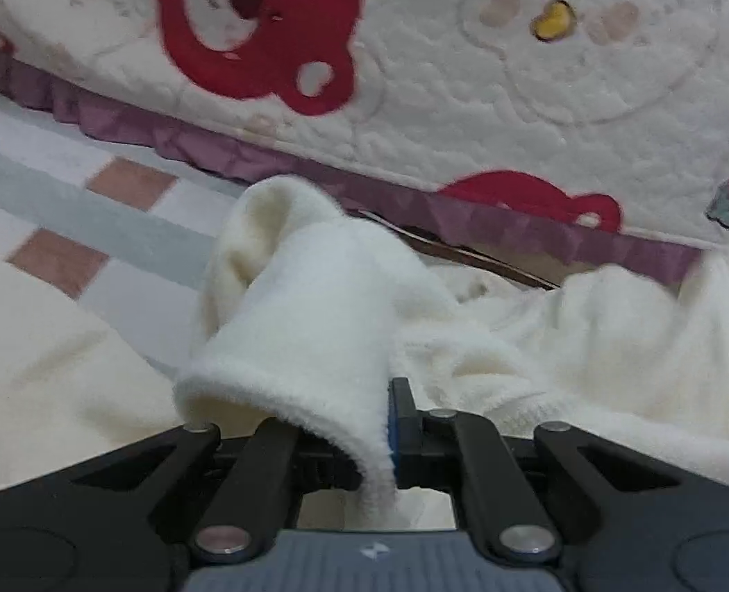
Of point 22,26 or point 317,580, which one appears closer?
point 317,580

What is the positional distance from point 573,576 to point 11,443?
0.288 metres

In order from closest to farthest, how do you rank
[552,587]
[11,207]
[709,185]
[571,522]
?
[552,587] → [571,522] → [11,207] → [709,185]

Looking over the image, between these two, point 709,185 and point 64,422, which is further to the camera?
point 709,185

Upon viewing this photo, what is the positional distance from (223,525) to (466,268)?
1.553ft

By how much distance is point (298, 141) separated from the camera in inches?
19.21

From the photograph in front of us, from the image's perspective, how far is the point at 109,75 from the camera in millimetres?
438

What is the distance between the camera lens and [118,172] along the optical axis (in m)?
0.437

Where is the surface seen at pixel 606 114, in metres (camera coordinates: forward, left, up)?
(0.432, -0.231, 0.171)

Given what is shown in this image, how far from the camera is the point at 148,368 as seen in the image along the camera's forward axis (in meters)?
0.308

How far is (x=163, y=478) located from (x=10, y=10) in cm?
55.9

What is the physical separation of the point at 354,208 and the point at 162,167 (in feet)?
0.652

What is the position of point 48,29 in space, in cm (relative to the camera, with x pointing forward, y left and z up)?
(40.6, 32.6, 27.0)

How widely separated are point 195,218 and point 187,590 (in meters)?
0.412

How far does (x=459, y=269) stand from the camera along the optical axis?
0.510m

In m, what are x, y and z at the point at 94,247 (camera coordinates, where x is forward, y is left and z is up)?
(0.361, 0.210, 0.036)

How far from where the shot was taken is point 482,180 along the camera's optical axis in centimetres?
49.3

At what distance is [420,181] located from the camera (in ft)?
1.645

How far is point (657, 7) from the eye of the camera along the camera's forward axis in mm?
361

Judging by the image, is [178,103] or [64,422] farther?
[178,103]

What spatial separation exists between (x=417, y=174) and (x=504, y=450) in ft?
1.436

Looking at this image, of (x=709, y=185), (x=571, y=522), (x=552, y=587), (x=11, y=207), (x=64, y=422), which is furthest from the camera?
(x=709, y=185)

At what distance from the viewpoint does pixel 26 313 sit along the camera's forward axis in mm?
294
